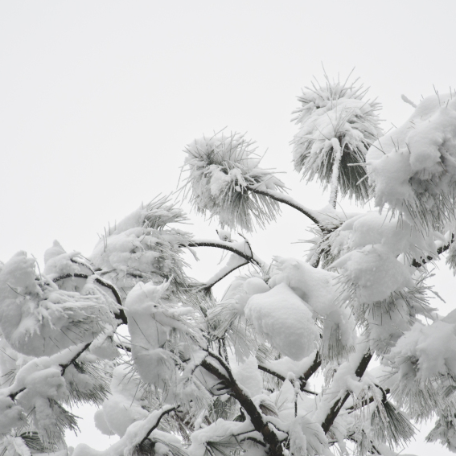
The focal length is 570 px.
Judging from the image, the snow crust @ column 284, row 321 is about 133 mm long.
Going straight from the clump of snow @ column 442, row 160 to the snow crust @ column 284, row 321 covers 357 mm.
